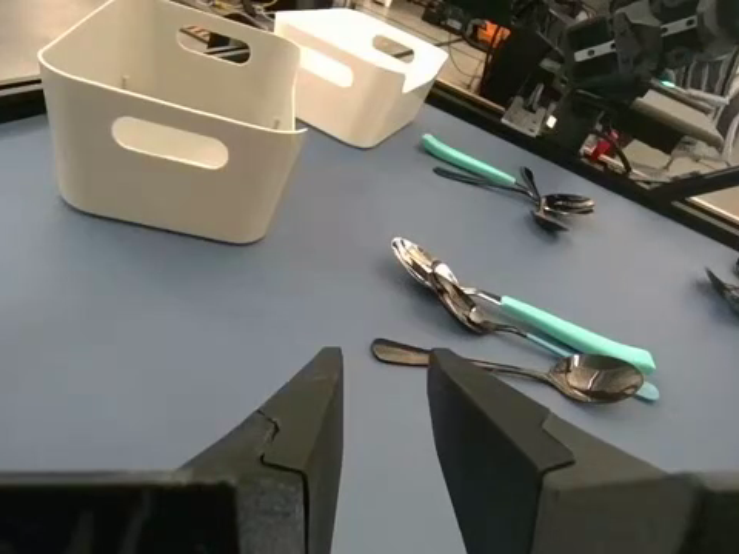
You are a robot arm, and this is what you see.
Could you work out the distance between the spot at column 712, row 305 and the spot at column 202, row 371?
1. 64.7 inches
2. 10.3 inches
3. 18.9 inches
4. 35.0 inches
3.

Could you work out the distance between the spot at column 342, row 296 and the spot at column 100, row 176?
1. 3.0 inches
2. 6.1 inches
2.

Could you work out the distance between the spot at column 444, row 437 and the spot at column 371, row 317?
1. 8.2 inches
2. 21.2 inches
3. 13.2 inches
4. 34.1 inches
1.

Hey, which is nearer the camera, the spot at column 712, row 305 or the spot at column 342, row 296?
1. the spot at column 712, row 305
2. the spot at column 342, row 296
2.

